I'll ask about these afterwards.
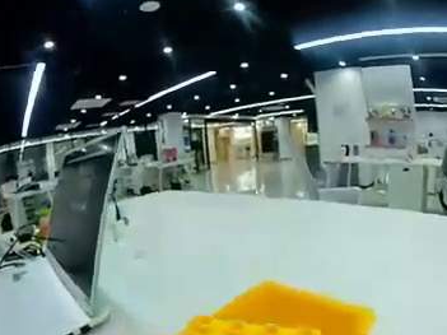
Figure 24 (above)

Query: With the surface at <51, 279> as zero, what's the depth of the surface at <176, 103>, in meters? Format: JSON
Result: {"result_m": 4.77}
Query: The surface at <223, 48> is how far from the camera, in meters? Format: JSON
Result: {"result_m": 3.83}
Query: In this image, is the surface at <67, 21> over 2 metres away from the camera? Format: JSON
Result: {"result": true}
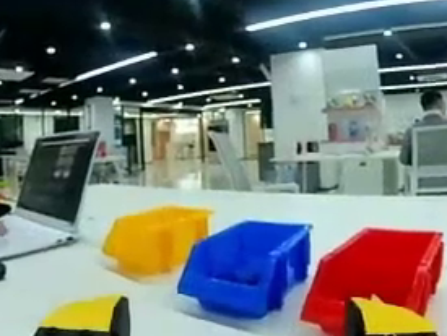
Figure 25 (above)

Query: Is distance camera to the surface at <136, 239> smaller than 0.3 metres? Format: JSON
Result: {"result": false}
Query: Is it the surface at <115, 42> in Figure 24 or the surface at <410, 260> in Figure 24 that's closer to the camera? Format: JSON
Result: {"result": "surface at <410, 260> in Figure 24"}
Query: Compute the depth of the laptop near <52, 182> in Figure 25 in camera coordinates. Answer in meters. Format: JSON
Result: {"result_m": 0.79}
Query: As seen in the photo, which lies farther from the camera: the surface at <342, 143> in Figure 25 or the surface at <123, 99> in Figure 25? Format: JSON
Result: {"result": "surface at <123, 99> in Figure 25"}
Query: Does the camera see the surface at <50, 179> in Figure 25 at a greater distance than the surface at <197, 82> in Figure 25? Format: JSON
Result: {"result": false}
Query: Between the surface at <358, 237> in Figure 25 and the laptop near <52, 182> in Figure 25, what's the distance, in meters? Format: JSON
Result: {"result_m": 0.72}
